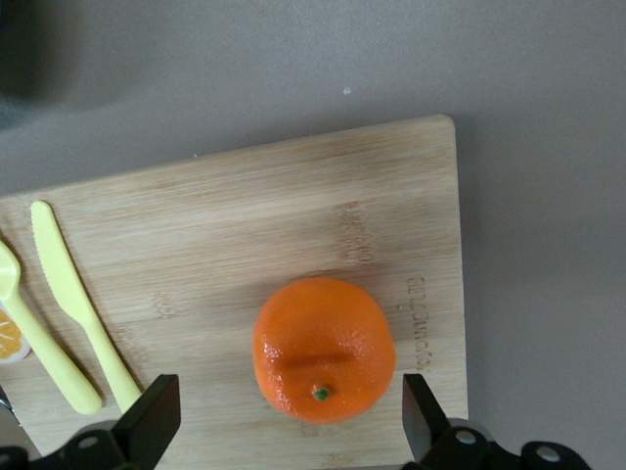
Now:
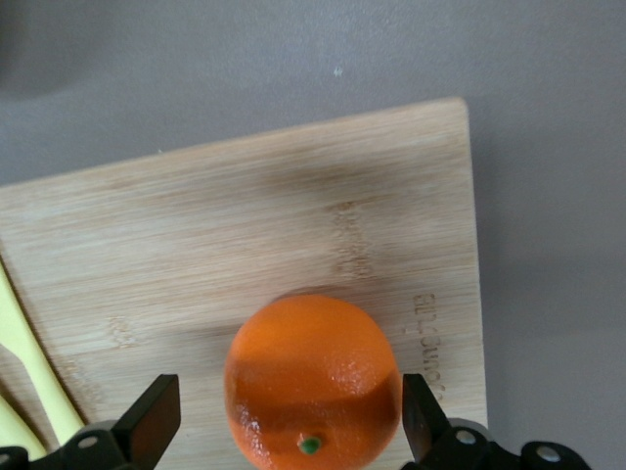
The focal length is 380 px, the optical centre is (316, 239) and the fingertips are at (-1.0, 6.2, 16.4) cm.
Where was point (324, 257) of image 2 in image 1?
[333, 246]
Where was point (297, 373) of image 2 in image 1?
[312, 339]
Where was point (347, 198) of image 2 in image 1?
[353, 198]
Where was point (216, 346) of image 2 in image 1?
[242, 317]
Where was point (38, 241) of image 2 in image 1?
[96, 230]
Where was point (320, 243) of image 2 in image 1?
[330, 234]
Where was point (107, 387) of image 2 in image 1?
[151, 349]
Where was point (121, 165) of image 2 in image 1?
[166, 169]
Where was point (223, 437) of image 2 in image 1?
[247, 391]
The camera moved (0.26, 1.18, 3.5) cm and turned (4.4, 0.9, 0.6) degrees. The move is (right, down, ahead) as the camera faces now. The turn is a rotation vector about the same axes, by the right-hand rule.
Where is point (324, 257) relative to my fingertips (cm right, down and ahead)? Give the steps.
Match in image 1: (333, 246)
Lens distortion: small
With the camera's turn undone = (333, 246) rotated by (-4.4, -0.9, -0.6) degrees = (327, 275)
Shift in y = 275 - 257 = 18 px
Pixels from centre = 275 - 239 = 36 px
Depth = (focal length * move down - pixels from centre * move ahead) / shift = (380 * 1.18 - 36 * 3.5) / 18 = (448.4 - 126) / 18 = 322.4 / 18 = 17.9 cm
Right of the camera = (x - centre x) * depth / focal length = (324 - 316) * 17.9 / 380 = 0.4 cm
Down from the camera = (y - centre y) * depth / focal length = (257 - 239) * 17.9 / 380 = 0.8 cm
Offset = (right, down, depth) - fingertips = (0.4, 0.8, 17.9) - (-1.0, 6.2, 16.4) = (1.4, -5.4, 1.5) cm
Is that point where the fingertips would close? no
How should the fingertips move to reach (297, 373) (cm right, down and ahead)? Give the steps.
Match in image 1: (312, 339)
Lens distortion: small
With the camera's turn undone = (312, 339) rotated by (-4.4, -0.9, -0.6) degrees = (307, 371)
Shift in x = 307 - 297 = 10 px
Pixels from centre = 307 - 316 = -9 px
Depth = (focal length * move right - pixels from centre * move ahead) / shift = (380 * 0.26 - (-9) * 3.5) / 10 = (98.8 - (-31.5)) / 10 = 130.3 / 10 = 13.0 cm
Right of the camera = (x - centre x) * depth / focal length = (297 - 316) * 13.0 / 380 = -0.7 cm
Down from the camera = (y - centre y) * depth / focal length = (373 - 239) * 13.0 / 380 = 4.6 cm
Offset = (right, down, depth) - fingertips = (-0.7, 4.6, 13.0) - (-1.0, 6.2, 16.4) = (0.3, -1.6, -3.4) cm
Is that point where the fingertips would close? no
